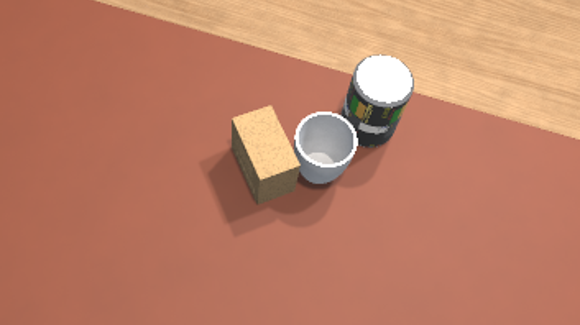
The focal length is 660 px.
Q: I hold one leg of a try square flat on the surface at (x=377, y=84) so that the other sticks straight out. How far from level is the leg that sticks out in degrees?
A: 90
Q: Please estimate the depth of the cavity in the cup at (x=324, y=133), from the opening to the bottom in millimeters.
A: 74
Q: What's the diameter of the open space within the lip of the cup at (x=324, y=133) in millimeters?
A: 66
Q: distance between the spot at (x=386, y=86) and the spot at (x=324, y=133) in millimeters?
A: 102
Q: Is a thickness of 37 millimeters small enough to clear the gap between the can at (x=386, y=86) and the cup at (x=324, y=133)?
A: Nope
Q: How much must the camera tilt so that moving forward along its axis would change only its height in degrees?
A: 27
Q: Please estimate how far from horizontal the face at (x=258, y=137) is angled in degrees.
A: 0
